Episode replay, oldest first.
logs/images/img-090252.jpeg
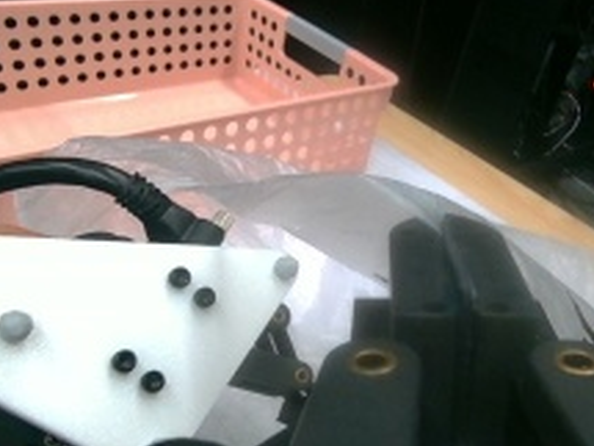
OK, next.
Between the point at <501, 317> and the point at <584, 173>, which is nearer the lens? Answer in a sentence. Of the point at <501, 317> and the point at <584, 173>, the one nearer the lens is the point at <501, 317>.
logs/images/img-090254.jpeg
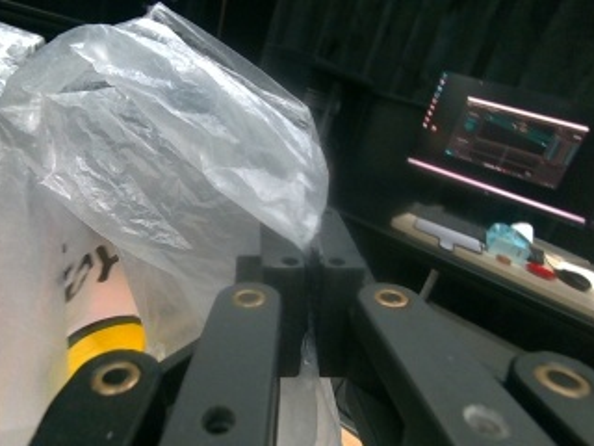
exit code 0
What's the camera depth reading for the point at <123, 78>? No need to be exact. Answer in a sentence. From the viewpoint of this photo, the point at <123, 78> is 12 centimetres away.
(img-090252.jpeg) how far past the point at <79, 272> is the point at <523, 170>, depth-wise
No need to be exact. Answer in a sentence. Relative to the point at <79, 272>, the point at <523, 170> is further back by 170 centimetres.
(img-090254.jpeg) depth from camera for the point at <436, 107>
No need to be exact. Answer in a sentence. Along the camera's viewing axis, the point at <436, 107> is 152 centimetres out.
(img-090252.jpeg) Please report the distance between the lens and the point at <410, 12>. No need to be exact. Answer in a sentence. The point at <410, 12> is at a depth of 143 centimetres.
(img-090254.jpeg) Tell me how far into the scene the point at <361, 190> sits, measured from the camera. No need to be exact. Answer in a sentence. As far as I can tell, the point at <361, 190> is 203 centimetres from the camera.
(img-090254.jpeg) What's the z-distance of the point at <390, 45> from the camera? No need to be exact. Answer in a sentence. The point at <390, 45> appears at a camera distance of 197 centimetres.
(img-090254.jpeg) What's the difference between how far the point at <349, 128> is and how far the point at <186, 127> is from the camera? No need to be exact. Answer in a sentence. The additional distance from the camera to the point at <349, 128>, beyond the point at <186, 127>, is 194 centimetres.
